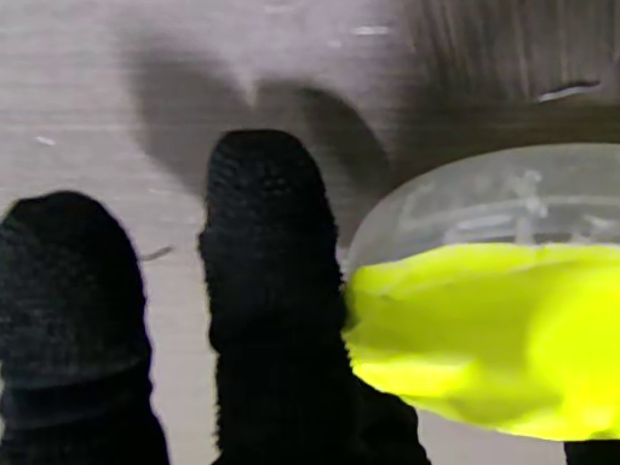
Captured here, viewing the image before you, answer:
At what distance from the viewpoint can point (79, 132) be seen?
0.379ft

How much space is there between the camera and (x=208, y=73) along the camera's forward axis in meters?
0.098

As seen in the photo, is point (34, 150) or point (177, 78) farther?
point (34, 150)

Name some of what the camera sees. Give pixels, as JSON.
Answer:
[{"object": "yellow dish", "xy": [590, 359]}]

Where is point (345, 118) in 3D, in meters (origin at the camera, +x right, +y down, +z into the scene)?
(0.006, -0.017, 0.100)

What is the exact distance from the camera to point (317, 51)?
0.298ft

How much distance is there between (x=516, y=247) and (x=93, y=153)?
0.245ft

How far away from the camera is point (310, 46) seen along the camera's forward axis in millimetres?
90

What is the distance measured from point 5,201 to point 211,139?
52 mm

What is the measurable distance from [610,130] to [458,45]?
0.087 ft

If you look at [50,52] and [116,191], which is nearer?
[50,52]

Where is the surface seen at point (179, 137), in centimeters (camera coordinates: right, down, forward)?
(-2.0, -1.5, 11.1)

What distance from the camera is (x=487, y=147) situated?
99mm

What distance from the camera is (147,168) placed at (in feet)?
0.395

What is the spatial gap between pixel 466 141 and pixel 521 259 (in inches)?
0.90

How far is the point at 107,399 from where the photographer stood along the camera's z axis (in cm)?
9.2

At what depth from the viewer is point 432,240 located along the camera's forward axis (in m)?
0.090
